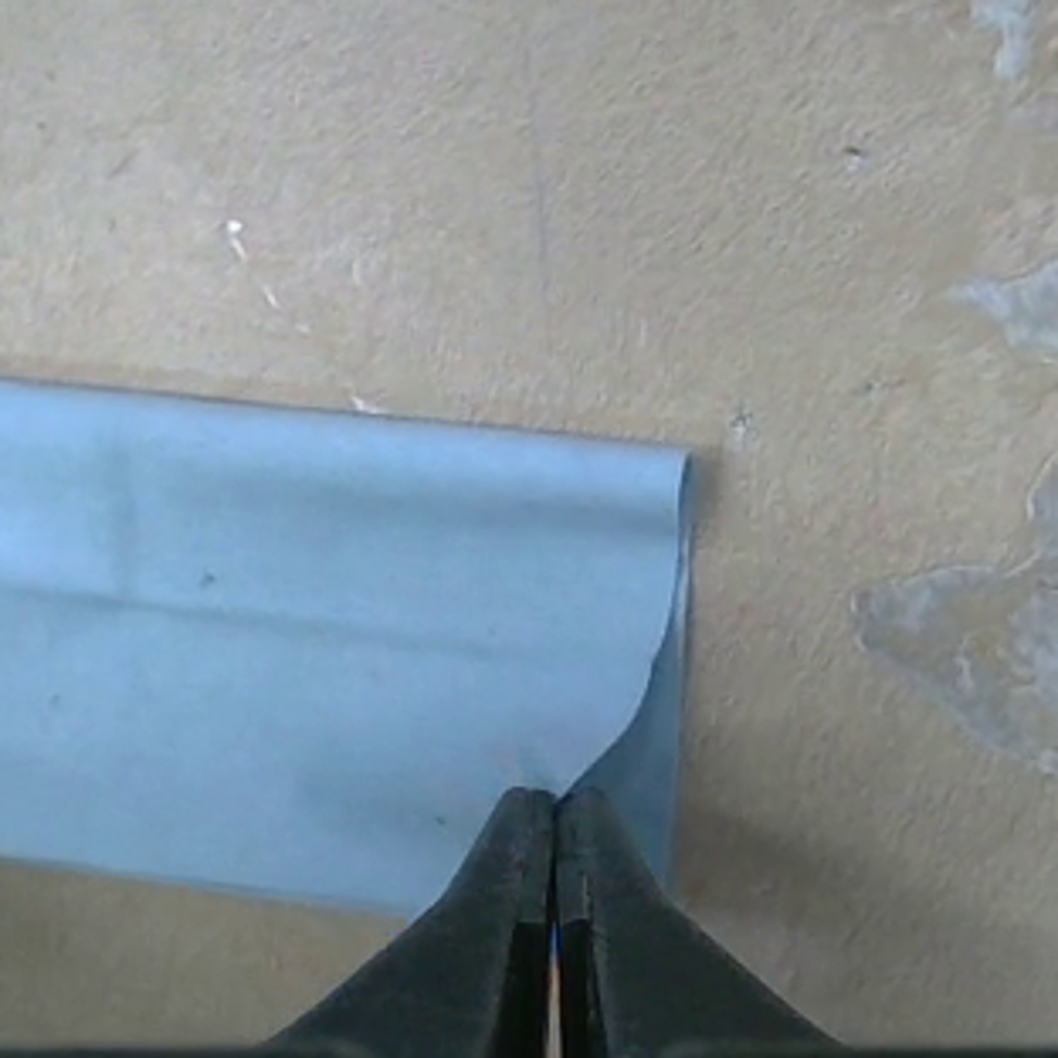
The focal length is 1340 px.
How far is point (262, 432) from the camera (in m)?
0.167
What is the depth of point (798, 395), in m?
0.153
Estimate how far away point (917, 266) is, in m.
0.147
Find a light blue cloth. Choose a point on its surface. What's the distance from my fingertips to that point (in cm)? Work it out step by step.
Where the fingertips would meet: at (555, 817), depth ≈ 15.0 cm
Light blue cloth: at (252, 649), depth ≈ 17.4 cm
Forward = object depth - fingertip depth = 17.4 - 15.0 = 2.4 cm
Right of the fingertips ≈ -4.0 cm
Down from the fingertips ≈ -1.9 cm
Straight-line distance = √(forward² + right² + down²) = √(2.4² + (-4.0)² + (-1.9)²) = 5.0 cm
